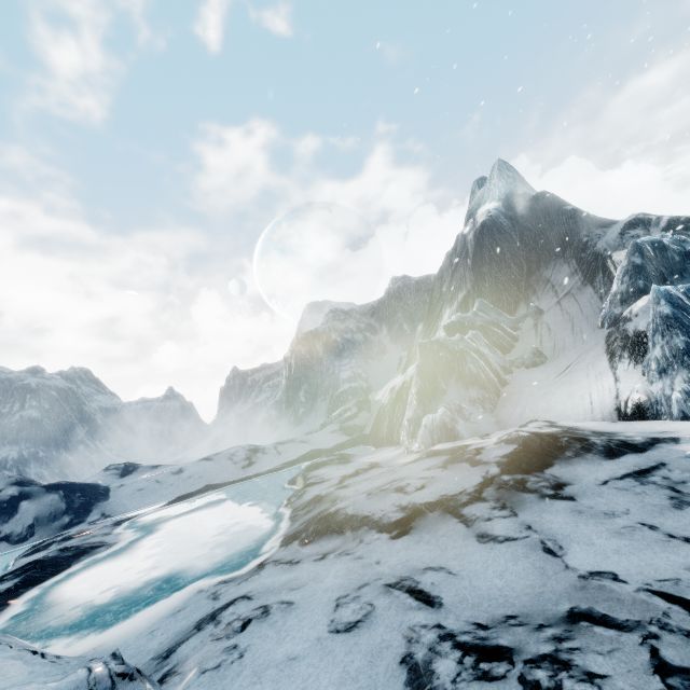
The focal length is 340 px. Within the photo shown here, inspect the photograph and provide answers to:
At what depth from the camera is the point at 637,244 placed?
2370cm

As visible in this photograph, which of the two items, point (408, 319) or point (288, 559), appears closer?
point (288, 559)

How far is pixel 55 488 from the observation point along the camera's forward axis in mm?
30344

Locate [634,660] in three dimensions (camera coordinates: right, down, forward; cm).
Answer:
(297, 324, 354)

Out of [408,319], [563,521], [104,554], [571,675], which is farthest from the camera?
[408,319]

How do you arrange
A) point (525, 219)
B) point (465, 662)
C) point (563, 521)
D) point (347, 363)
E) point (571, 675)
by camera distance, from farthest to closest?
1. point (347, 363)
2. point (525, 219)
3. point (563, 521)
4. point (465, 662)
5. point (571, 675)

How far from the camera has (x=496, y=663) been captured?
156 inches

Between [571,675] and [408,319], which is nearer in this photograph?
[571,675]

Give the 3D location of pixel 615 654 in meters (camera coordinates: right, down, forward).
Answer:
(2.86, 3.29, 3.66)

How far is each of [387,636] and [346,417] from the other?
4210 cm

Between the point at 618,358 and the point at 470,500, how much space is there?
1552 cm

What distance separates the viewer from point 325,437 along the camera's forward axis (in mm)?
43625

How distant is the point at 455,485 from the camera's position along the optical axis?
10539 mm

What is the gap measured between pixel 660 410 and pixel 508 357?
14.9 metres

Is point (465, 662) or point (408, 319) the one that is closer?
point (465, 662)

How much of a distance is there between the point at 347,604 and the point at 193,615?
4231mm

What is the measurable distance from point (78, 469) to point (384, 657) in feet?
262

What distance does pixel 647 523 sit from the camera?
6.63 m

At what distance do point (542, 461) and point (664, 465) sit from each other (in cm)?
283

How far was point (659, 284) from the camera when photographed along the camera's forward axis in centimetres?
2250

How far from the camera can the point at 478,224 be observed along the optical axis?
4638 centimetres

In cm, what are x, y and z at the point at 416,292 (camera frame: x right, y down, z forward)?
(1600, -1167, 7700)

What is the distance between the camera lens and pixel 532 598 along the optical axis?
526 cm
